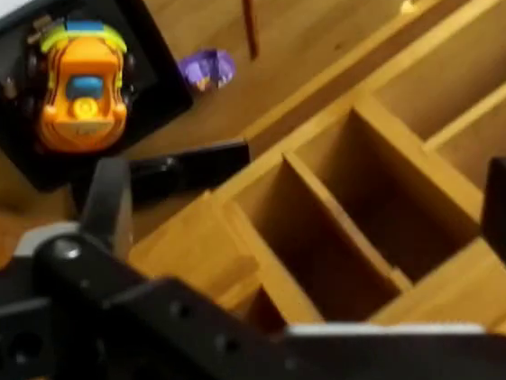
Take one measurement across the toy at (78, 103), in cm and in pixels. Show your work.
Actual span ≈ 11.6 cm
Edge pixels: (78, 21), (78, 152)
Span in the image = 152 − 21 = 131 px
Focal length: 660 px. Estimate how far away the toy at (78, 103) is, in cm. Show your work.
Distance from the camera = focal length × actual span ÷ span in the image = 660 × 11.6 ÷ 131 = 58.4 cm
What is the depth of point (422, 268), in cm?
53.9
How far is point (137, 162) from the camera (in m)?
0.70
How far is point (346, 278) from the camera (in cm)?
56.1
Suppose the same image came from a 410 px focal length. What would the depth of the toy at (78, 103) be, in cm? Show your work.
Distance from the camera = focal length × actual span ÷ span in the image = 410 × 11.6 ÷ 131 = 36.3 cm
